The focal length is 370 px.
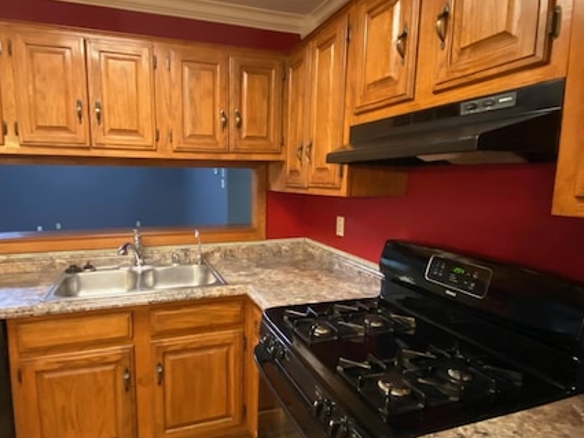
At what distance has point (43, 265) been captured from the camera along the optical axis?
1.99 metres

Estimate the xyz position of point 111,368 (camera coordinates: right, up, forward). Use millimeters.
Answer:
(-864, -717, 1657)

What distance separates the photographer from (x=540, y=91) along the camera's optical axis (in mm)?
951

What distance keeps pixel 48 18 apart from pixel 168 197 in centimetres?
623

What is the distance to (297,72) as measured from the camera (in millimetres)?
2120

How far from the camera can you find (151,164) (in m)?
2.24

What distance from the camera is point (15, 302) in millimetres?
1487

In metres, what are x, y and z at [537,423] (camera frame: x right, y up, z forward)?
(0.56, -0.48, 0.93)

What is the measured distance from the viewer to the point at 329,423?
1.00 m

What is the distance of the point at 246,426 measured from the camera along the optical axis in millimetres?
1977

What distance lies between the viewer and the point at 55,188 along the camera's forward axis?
6879mm

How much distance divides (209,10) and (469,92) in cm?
173

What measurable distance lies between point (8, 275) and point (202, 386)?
1.25 metres

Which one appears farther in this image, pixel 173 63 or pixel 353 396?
pixel 173 63

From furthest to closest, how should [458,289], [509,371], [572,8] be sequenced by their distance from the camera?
[458,289], [509,371], [572,8]

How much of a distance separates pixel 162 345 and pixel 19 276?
93 centimetres

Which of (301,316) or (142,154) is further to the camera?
(142,154)

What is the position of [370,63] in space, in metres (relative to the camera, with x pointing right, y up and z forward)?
(0.29, 0.60, 1.52)

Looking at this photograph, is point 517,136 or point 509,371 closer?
point 517,136

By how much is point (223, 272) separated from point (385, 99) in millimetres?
1249

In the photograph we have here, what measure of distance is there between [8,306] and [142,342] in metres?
0.60

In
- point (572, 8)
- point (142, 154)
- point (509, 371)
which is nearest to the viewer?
point (572, 8)

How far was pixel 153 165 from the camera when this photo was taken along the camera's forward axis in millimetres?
2265
